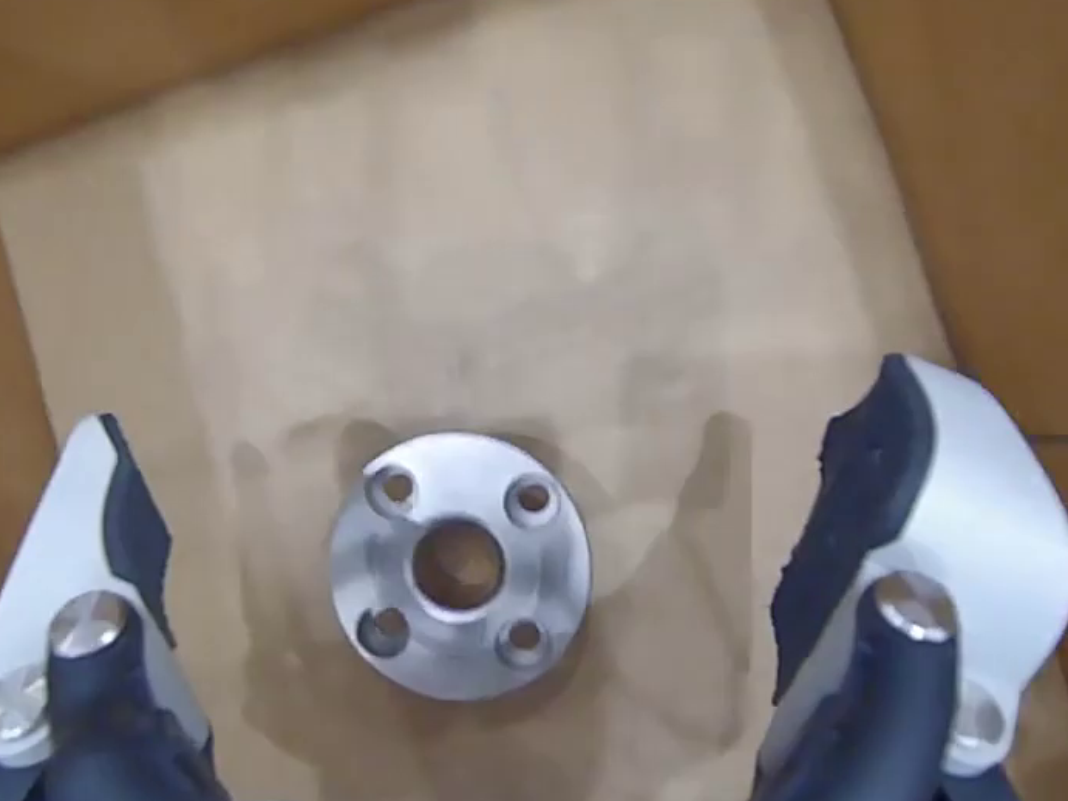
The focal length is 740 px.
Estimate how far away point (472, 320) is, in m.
0.175
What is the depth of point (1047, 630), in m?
0.076
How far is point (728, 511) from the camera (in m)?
0.168
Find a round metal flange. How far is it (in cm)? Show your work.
Location: (456, 543)
Edge pixels: (461, 432), (461, 699)
Size in the image = 699 - 432 = 267 px
Actual size ≈ 5.7 cm
Depth = focal length * actual size / size in the image = 740 * 5.7 / 267 = 15.8 cm
